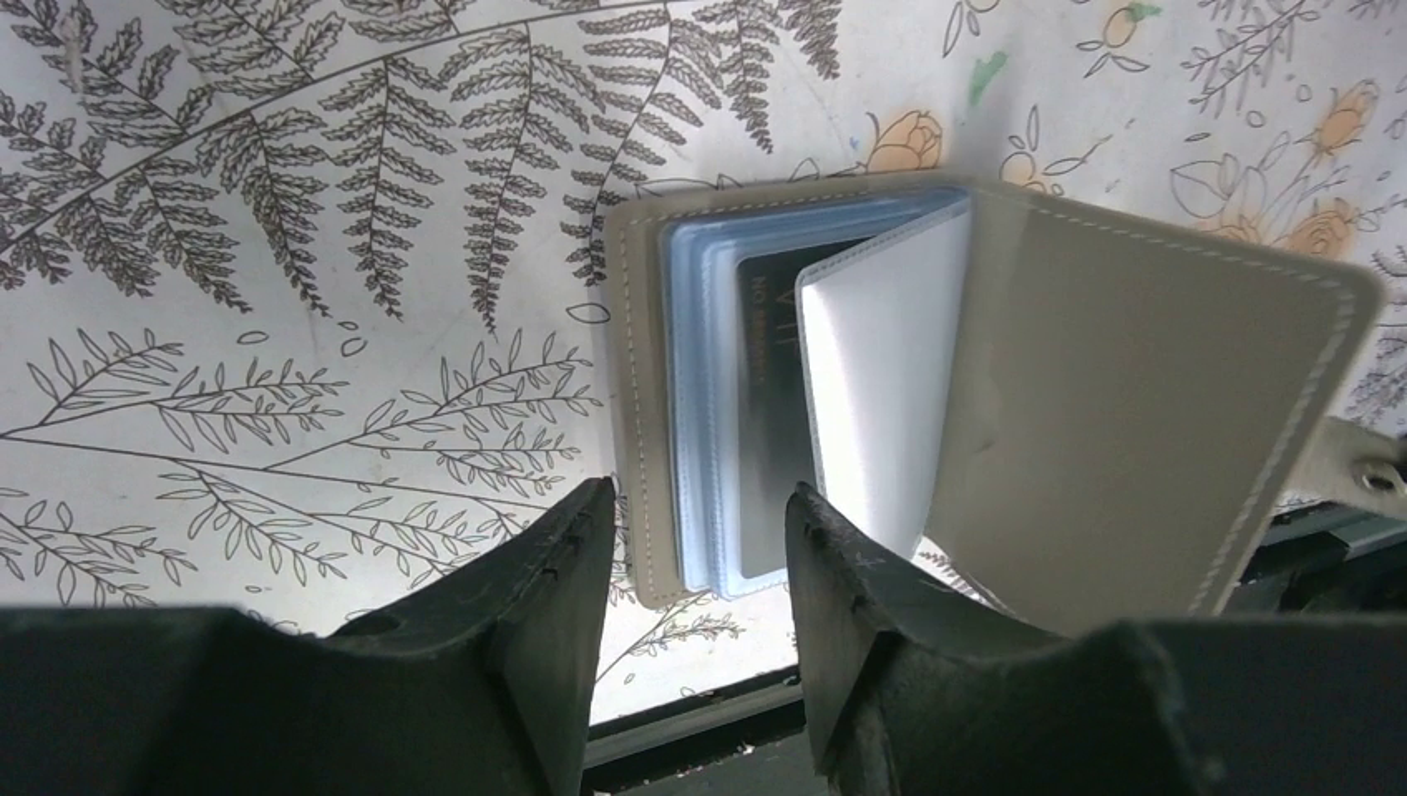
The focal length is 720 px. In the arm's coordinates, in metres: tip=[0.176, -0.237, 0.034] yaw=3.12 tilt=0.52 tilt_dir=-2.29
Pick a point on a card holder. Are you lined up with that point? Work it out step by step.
Card holder: at (1147, 398)
Spot straight below the gripper: (668, 450)
Error right in the image ~ 0.085 m
Error up in the image ~ 0.023 m
Image right, in the arm's axes = (cos(yaw), sin(yaw)) = (cos(3.12), sin(3.12)) = (-1.000, 0.022)
Image up, in the arm's axes = (-sin(yaw), cos(yaw)) = (-0.022, -1.000)
Move = error right * image right + error up * image up = 0.085 * (-1.000, 0.022) + 0.023 * (-0.022, -1.000) = (-0.086, -0.021) m
Target = tip + move = (0.176, -0.237) + (-0.086, -0.021) = (0.090, -0.258) m
Distance to move = sqrt((-0.086)**2 + (-0.021)**2) = 0.089 m
Lined up (within 0.02 m)? 0.089 >= 0.02, so no
